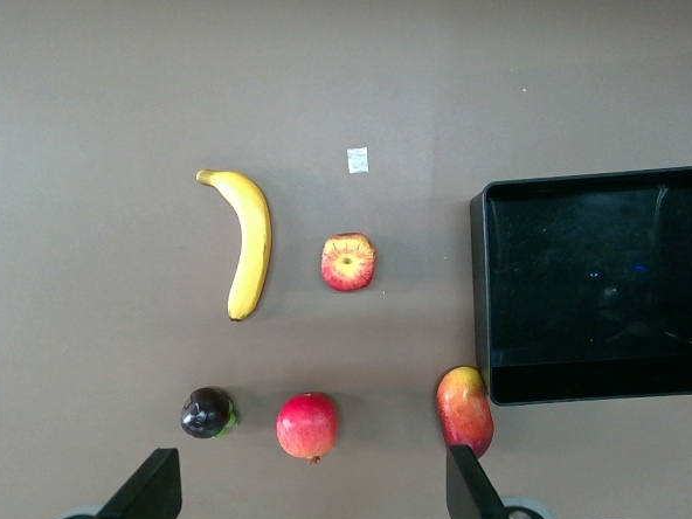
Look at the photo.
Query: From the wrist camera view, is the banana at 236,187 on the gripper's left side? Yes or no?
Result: Yes
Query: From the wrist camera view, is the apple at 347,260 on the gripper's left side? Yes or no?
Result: No
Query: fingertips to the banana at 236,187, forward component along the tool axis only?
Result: Roughly 39.2cm.
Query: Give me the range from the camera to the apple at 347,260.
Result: Roughly 51.8cm.
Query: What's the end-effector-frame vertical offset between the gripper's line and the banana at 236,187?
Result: Roughly 14.6cm up.
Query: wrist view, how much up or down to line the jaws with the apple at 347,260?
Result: 6.0cm up in the tool frame.
